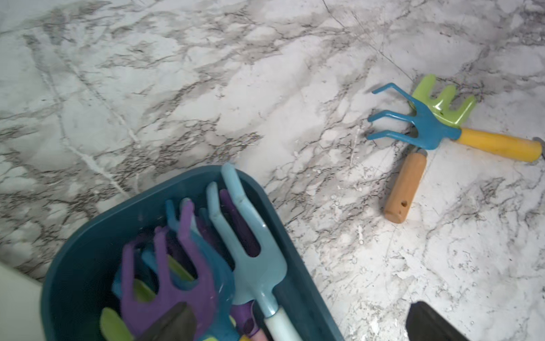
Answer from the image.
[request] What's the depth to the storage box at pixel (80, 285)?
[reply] From where the picture was taken, the storage box at pixel (80, 285) is about 18.0 cm away.
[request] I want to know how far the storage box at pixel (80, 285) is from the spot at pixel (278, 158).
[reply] The straight-line distance between the storage box at pixel (80, 285) and the spot at pixel (278, 158) is 19.2 cm.
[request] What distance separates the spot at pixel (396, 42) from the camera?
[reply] The spot at pixel (396, 42) has a depth from the camera of 31.4 cm.
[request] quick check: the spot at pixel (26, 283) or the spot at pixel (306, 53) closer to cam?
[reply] Of the spot at pixel (26, 283) and the spot at pixel (306, 53), the lower depth value goes to the spot at pixel (26, 283).
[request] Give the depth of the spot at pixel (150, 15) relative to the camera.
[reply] The camera sees the spot at pixel (150, 15) at a depth of 32.8 cm.
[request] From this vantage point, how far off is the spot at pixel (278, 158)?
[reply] The estimated depth of the spot at pixel (278, 158) from the camera is 26.0 cm.
